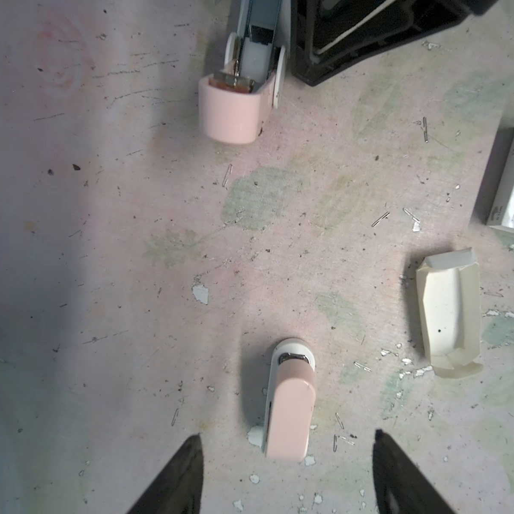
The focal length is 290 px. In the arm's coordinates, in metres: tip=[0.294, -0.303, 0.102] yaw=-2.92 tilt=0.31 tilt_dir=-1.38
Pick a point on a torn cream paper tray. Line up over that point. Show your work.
Torn cream paper tray: pixel (448, 312)
Where the gripper would land: (283, 361)
Gap right in the image ≈ 0.104 m
Gap up in the image ≈ 0.017 m
Image right, in the arm's axes = (cos(yaw), sin(yaw)) = (cos(-2.92), sin(-2.92)) = (-0.976, -0.220)
Image up, in the arm's axes = (-sin(yaw), cos(yaw)) = (0.220, -0.976)
Move = gap right × image right + gap up × image up = 0.104 × (-0.976, -0.220) + 0.017 × (0.220, -0.976) = (-0.098, -0.039) m
Goal = tip + move = (0.294, -0.303) + (-0.098, -0.039) = (0.196, -0.342) m
Length of the move = √((-0.098)² + (-0.039)²) = 0.105 m
Lined up already (within 0.02 m)? 0.105 ≥ 0.02, so no
